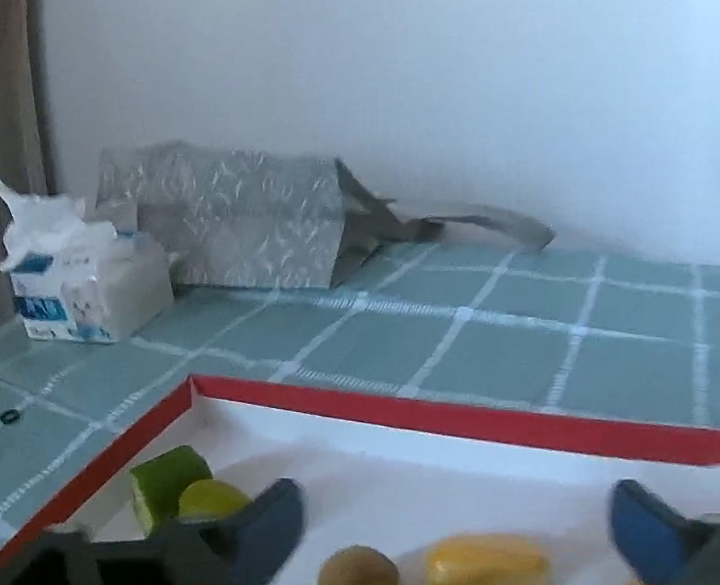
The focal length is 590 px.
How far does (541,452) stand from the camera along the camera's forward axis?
0.894ft

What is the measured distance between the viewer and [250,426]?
0.340 meters

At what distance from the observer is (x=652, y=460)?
0.823ft

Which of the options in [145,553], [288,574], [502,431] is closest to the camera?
[145,553]

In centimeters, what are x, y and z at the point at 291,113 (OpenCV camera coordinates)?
(-10.4, -25.8, 84.5)

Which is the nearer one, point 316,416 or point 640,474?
point 640,474

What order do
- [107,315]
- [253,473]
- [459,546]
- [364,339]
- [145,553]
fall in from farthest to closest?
[107,315] > [364,339] > [253,473] > [459,546] > [145,553]

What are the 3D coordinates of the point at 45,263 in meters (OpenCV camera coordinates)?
(-0.287, -0.031, 0.495)

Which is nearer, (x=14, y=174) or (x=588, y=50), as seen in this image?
(x=588, y=50)

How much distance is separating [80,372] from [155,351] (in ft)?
0.218

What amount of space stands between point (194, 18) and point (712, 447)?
0.909 meters

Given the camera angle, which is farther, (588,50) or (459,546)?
(588,50)

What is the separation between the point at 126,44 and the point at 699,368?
99.3cm

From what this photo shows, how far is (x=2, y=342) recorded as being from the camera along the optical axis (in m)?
0.529

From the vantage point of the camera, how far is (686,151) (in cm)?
62.3

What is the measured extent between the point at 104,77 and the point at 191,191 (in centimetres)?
60.1

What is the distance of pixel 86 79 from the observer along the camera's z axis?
1008 mm

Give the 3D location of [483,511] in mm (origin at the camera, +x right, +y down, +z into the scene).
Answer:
(55, 100, 259)

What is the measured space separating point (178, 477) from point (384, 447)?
10.7 centimetres

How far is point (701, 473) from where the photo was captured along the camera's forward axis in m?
0.241

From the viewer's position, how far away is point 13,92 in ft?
3.334

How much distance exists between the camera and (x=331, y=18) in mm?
765

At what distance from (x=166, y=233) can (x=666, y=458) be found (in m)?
0.483
